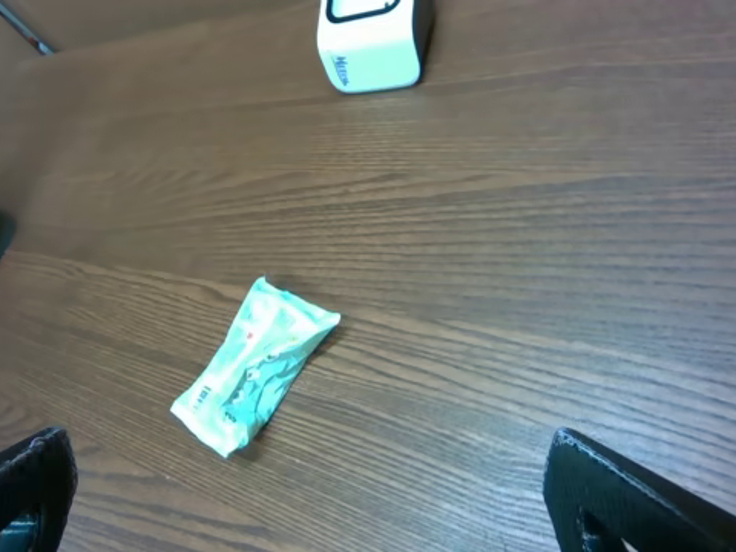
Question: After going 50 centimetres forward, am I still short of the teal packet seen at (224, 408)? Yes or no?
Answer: No

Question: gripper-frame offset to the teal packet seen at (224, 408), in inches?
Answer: Go 2.3 inches left, 6.2 inches down and 8.0 inches forward.

